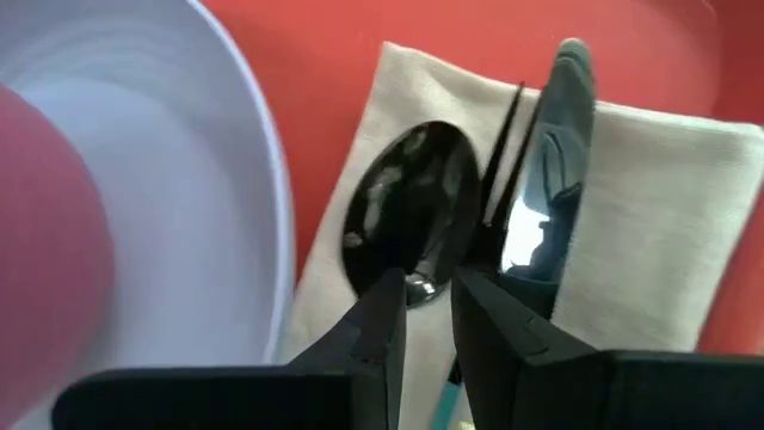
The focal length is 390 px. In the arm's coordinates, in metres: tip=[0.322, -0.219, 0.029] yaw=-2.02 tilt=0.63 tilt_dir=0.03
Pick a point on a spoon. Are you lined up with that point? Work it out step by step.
Spoon: pixel (400, 233)
Going straight down, the gripper lands at: (434, 283)
Error right in the picture: about -0.010 m
Error up in the picture: about 0.015 m
Picture right, in the arm's axes = (cos(yaw), sin(yaw)) = (cos(-2.02), sin(-2.02)) = (-0.434, -0.901)
Picture up, in the arm's axes = (-sin(yaw), cos(yaw)) = (0.901, -0.434)
Move = error right * picture right + error up * picture up = -0.010 * (-0.434, -0.901) + 0.015 * (0.901, -0.434) = (0.018, 0.003) m
Goal = tip + move = (0.322, -0.219) + (0.018, 0.003) = (0.340, -0.216) m
Length of the move = sqrt(0.018^2 + 0.003^2) = 0.018 m
Lined up (within 0.02 m)? 0.018 < 0.02, so yes
